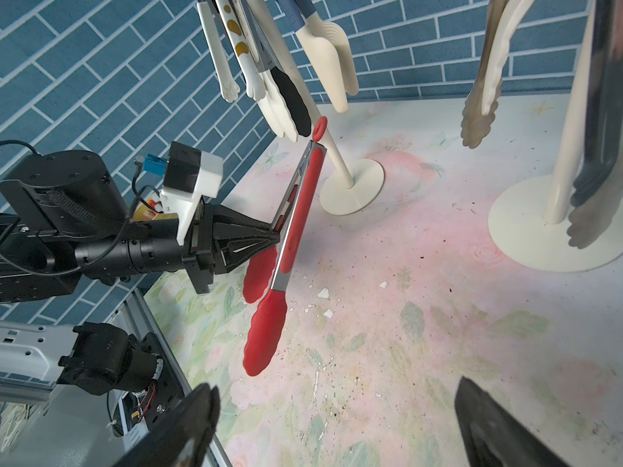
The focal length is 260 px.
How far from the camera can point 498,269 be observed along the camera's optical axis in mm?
321

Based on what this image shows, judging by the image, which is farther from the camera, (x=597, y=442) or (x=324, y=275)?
(x=324, y=275)

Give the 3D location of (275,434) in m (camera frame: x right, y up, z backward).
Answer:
(-0.048, -0.252, -0.348)

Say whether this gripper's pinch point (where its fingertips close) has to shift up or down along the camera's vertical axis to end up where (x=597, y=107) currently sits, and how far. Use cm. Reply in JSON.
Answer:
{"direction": "up", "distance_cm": 12.1}

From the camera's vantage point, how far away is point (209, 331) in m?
0.520

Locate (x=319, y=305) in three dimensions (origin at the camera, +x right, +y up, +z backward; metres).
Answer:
(0.015, -0.110, -0.425)

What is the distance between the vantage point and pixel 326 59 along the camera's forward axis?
1.099ft

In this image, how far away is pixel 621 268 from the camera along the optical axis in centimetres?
26.0

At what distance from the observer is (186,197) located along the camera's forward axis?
0.812 ft

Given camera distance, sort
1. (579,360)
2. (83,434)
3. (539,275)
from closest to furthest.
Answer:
(579,360), (539,275), (83,434)

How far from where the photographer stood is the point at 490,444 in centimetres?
6.7

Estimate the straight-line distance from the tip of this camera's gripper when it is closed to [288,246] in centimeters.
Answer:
16.0

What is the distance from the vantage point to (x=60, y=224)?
0.251m

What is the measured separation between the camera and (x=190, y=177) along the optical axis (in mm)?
245

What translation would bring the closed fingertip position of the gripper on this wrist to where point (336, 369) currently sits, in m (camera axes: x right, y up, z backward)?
(0.029, -0.121, -0.261)

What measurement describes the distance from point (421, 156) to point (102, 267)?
0.505 metres

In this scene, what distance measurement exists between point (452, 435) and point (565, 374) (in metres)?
0.125

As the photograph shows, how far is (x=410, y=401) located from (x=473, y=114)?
0.955ft

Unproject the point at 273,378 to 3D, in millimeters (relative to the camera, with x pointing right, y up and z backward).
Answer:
(-56, -204, -395)

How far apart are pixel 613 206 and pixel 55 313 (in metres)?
0.972

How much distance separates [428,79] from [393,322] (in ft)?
1.704

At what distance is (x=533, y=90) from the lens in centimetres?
47.2

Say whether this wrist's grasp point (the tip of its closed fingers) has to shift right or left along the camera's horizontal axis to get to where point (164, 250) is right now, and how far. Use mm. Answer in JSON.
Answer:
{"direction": "left", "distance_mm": 152}

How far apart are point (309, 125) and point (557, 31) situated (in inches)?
16.16

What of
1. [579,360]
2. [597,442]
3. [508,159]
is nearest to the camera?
[597,442]

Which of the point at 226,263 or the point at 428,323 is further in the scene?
the point at 428,323

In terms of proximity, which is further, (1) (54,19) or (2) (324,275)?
(1) (54,19)
